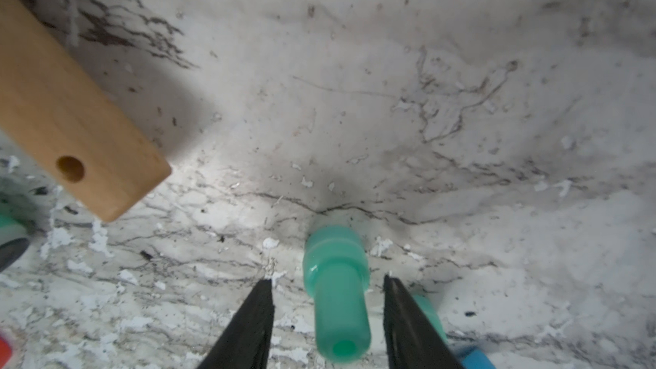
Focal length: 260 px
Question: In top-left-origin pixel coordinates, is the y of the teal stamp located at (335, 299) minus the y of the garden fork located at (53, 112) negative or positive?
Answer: Positive

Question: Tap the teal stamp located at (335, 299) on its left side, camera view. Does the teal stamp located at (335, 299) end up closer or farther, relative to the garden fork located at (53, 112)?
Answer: Farther

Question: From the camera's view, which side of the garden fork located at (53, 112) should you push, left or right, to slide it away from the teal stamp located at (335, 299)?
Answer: Right

